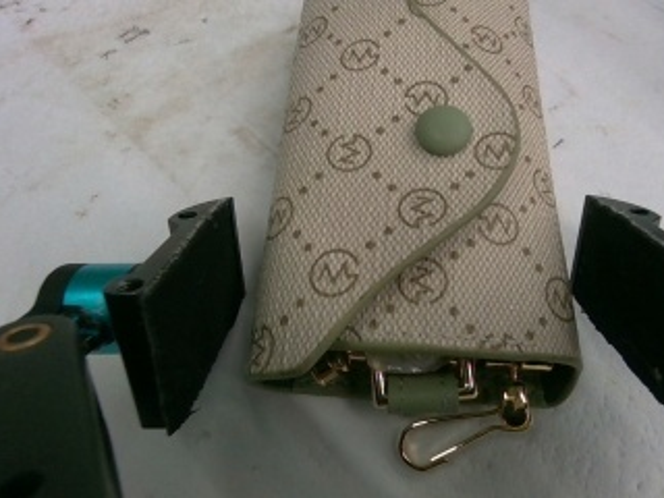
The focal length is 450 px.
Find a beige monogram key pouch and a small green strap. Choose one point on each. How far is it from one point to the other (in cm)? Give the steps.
Beige monogram key pouch: at (416, 316), depth ~ 7.4 cm
Small green strap: at (422, 395), depth ~ 8.0 cm
Gap across the image ~ 1.5 cm
Depth gap = 8.0 - 7.4 = 0.6 cm
Total distance = sqrt(gap across the image**2 + depth gap**2) = sqrt(1.5**2 + 0.6**2) = 1.6 cm
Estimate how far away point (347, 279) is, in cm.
7.1
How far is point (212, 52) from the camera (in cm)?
12.8
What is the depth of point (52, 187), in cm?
10.6
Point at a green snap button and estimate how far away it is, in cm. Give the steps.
Location: (443, 127)
Edge pixels: (416, 130), (472, 130)
Apparent size = 472 - 416 = 56 px
True size ~ 1.0 cm
Distance from the camera = focal length * true size / apparent size = 450 * 1.0 / 56 = 8.0 cm
